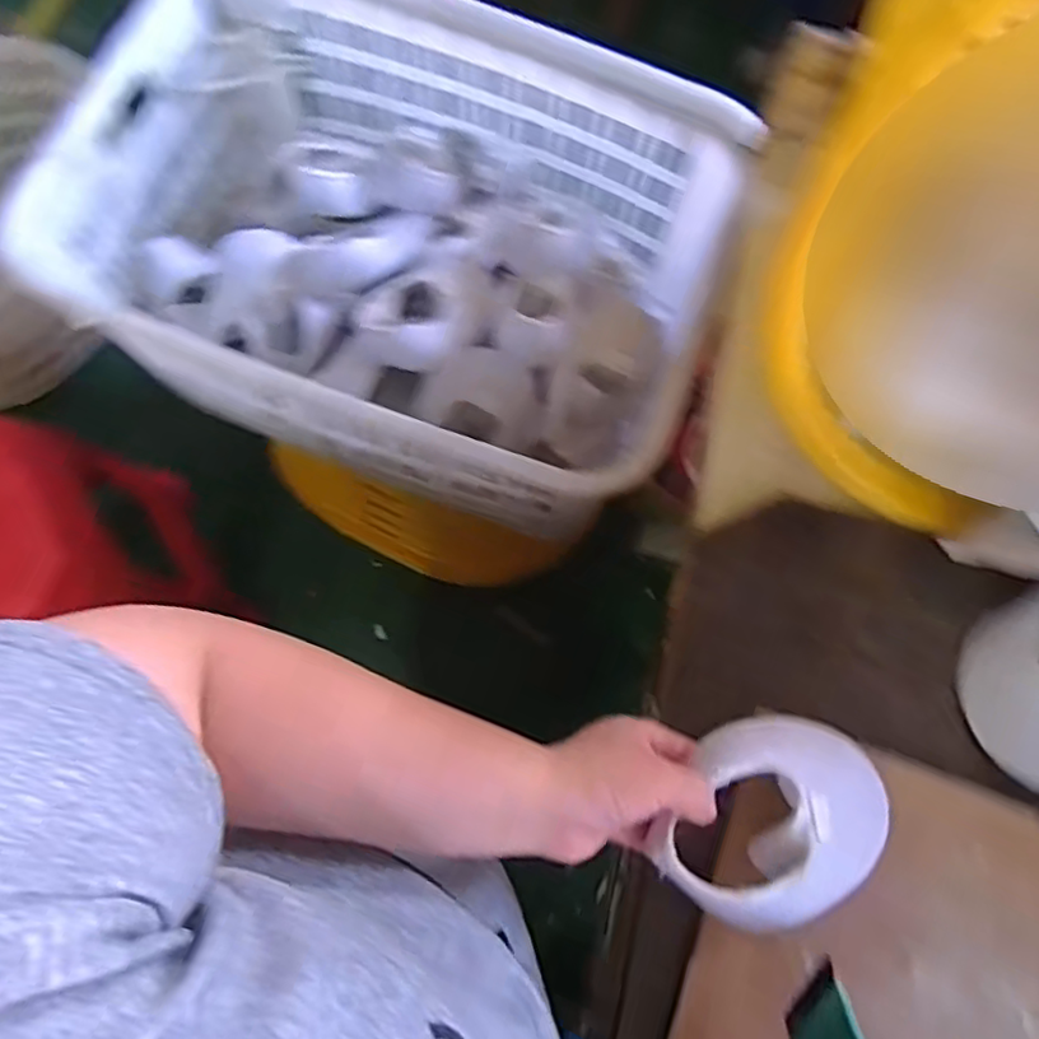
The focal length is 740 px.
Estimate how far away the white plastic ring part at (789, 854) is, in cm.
45.4
